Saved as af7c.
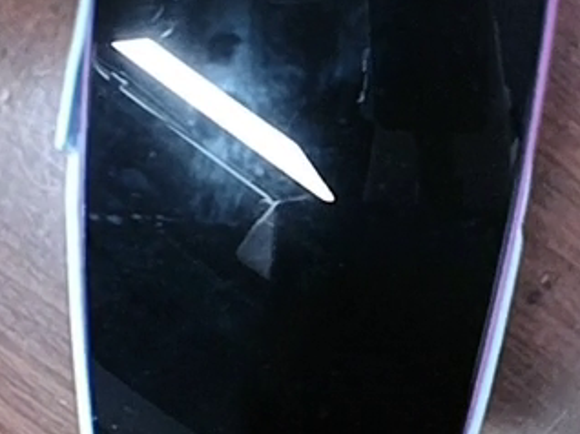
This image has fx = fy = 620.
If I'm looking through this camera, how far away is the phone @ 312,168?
94 millimeters

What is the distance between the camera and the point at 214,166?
98 millimeters

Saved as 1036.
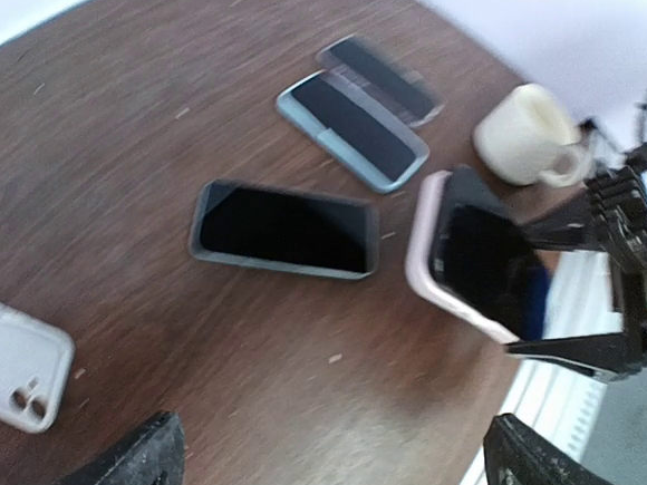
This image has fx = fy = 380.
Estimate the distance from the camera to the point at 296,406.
256 millimeters

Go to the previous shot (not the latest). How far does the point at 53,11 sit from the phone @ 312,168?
62 millimeters

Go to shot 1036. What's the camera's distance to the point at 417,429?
270 millimeters

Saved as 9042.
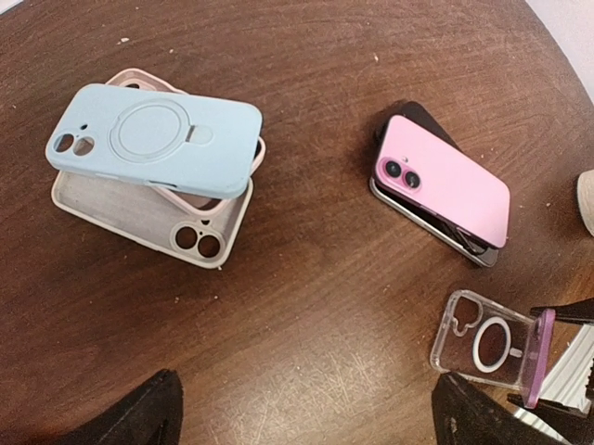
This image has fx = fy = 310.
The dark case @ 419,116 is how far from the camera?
262 millimeters

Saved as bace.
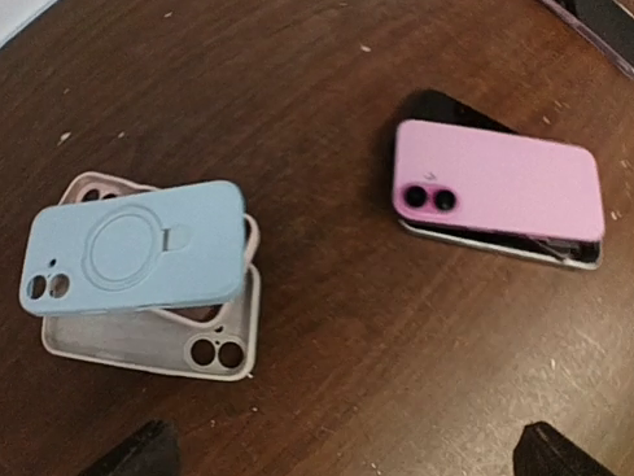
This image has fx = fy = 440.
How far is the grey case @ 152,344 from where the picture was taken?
259 millimeters

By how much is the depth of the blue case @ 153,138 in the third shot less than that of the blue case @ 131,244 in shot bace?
61 millimeters

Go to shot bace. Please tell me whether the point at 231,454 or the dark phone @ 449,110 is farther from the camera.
the dark phone @ 449,110

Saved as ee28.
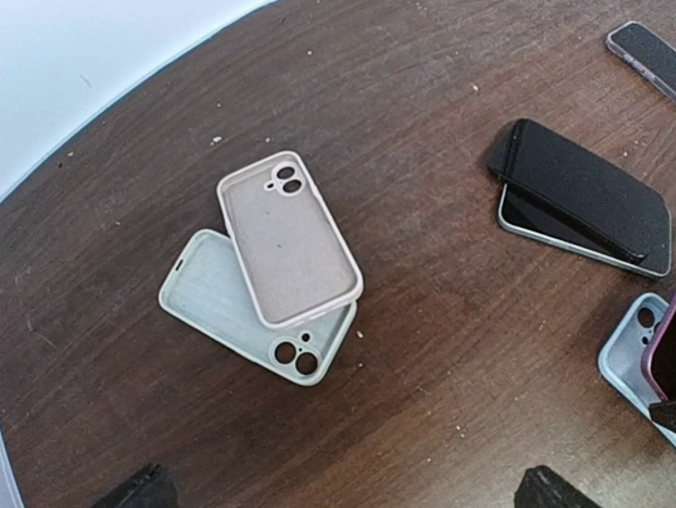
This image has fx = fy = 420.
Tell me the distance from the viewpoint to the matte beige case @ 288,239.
316 millimeters

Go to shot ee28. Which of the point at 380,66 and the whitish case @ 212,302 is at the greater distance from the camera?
the point at 380,66

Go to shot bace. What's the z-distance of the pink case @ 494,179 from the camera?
257 millimeters

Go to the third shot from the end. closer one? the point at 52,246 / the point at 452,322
the point at 52,246

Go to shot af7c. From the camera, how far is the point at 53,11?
110 millimeters

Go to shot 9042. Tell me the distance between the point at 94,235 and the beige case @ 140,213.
42 millimeters

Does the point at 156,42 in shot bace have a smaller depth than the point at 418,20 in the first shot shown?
no

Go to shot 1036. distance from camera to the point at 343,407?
264 millimeters

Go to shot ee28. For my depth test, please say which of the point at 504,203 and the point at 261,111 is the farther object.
the point at 261,111

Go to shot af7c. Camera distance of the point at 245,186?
98 millimeters

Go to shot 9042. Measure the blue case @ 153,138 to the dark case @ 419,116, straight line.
224 millimeters

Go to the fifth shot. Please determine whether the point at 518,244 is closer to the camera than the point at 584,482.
no

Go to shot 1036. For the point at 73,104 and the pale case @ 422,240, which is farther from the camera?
the point at 73,104

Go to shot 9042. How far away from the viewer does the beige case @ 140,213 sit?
206 millimeters

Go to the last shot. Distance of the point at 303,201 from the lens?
333 millimeters

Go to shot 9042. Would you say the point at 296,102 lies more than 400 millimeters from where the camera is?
no

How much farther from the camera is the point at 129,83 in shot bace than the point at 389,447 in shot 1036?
60 millimeters

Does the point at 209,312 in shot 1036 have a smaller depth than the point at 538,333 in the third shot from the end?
no

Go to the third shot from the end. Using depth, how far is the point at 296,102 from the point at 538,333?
258 millimeters

